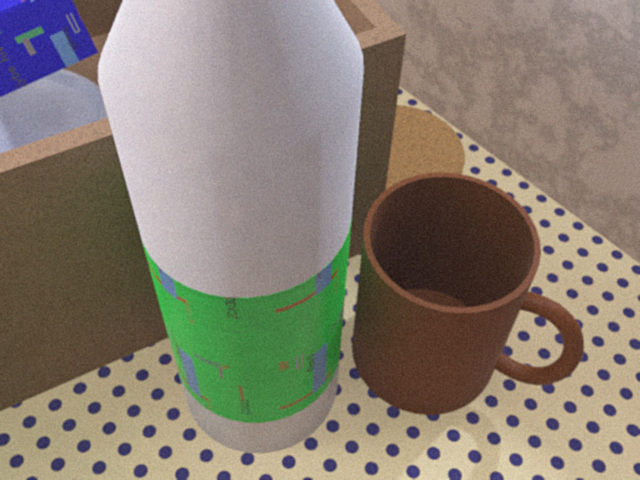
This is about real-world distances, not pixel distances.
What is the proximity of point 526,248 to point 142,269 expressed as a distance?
0.644 ft

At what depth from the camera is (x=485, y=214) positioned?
1.318 feet

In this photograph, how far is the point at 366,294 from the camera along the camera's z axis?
1.243 feet

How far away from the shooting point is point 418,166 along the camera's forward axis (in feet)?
1.762

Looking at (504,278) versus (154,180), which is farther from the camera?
(504,278)

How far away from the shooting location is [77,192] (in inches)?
13.10

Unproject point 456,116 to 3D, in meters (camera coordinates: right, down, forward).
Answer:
(0.143, -0.130, 0.795)

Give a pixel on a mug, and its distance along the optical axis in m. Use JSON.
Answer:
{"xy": [450, 266], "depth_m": 0.449}

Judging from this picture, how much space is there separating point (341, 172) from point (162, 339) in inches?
9.03

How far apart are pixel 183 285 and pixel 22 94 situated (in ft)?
1.015

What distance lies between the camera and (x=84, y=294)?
1.266ft

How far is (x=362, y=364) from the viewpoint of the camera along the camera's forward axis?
42.8 centimetres

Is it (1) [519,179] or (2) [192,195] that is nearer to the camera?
(2) [192,195]

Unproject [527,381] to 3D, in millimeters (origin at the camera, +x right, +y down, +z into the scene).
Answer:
(112, 76, 409)

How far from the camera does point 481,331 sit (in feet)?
1.172

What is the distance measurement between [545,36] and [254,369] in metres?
0.448

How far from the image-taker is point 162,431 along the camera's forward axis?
0.418 meters

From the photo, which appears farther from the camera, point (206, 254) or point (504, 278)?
point (504, 278)
